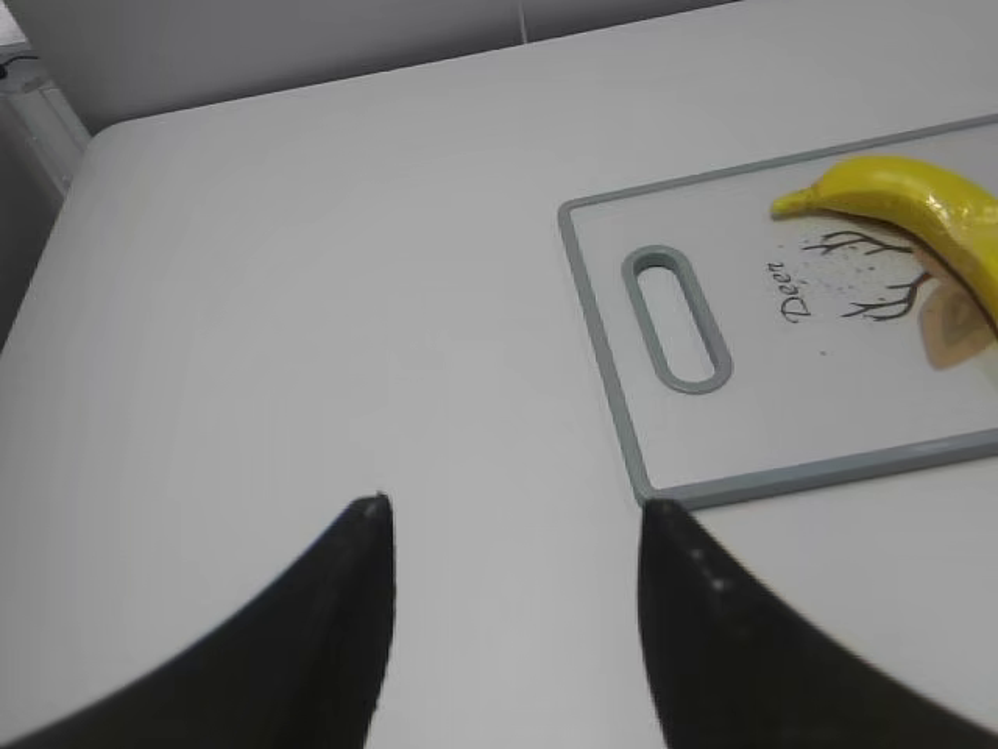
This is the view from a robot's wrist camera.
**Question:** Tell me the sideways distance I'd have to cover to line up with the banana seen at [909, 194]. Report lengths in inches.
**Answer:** right by 8.5 inches

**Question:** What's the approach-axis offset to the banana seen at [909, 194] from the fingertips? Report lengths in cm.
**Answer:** 32.3 centimeters

